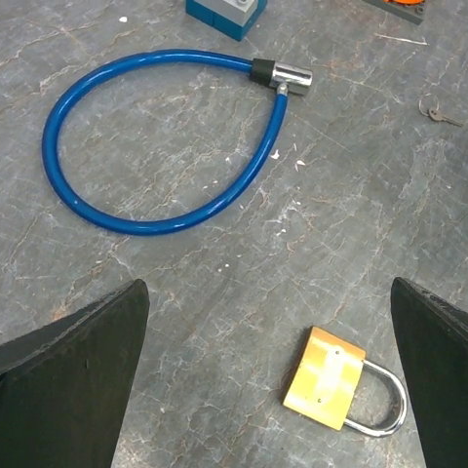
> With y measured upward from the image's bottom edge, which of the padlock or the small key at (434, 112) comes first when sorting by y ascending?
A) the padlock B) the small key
A) the padlock
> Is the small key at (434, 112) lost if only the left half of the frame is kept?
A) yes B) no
A) yes
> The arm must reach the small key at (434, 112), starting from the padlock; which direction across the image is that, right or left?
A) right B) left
A) right
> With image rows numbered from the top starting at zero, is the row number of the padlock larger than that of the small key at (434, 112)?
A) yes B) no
A) yes
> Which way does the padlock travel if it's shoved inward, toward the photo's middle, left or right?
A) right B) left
B) left
